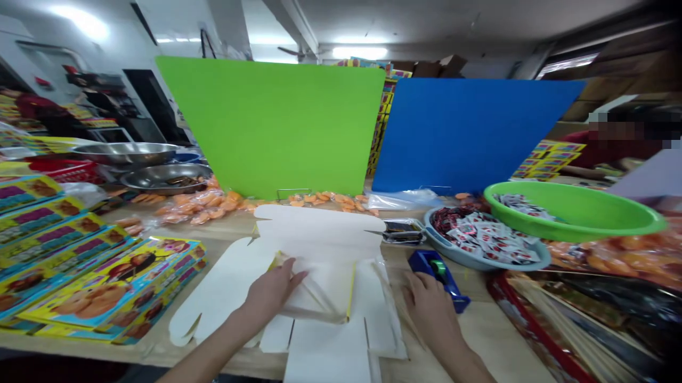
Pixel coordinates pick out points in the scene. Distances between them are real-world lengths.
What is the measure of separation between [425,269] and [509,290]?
162 mm

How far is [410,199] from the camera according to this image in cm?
79.2

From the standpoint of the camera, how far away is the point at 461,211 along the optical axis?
1.996 ft

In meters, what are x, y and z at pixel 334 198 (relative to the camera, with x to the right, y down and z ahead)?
(0.006, 0.041, 0.735)

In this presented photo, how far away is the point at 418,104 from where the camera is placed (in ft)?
1.993

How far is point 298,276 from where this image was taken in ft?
1.114

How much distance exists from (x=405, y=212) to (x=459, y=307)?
45.9 cm

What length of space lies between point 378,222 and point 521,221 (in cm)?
47.2

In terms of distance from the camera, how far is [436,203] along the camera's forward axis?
0.804 meters

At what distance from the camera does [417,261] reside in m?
0.444

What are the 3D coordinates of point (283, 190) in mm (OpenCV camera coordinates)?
(-226, -2, 762)

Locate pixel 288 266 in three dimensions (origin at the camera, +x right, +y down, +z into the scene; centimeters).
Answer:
(-9.3, 20.6, 34.4)

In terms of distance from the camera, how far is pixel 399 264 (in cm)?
47.3

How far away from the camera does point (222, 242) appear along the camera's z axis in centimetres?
55.4

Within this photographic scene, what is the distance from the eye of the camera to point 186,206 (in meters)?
0.616

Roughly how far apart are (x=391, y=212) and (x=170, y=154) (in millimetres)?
1228

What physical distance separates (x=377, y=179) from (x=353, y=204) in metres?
0.216

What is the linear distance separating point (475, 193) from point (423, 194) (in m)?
0.237
